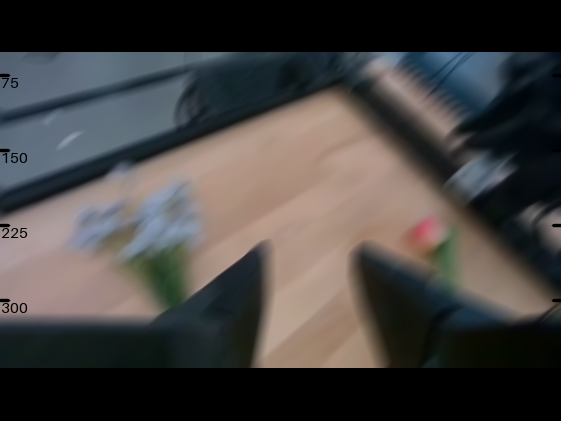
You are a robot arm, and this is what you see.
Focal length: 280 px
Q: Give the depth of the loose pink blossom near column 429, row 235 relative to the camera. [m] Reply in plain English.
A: Around 0.413 m.
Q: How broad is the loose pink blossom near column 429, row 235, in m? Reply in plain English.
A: The loose pink blossom near column 429, row 235: about 0.034 m.
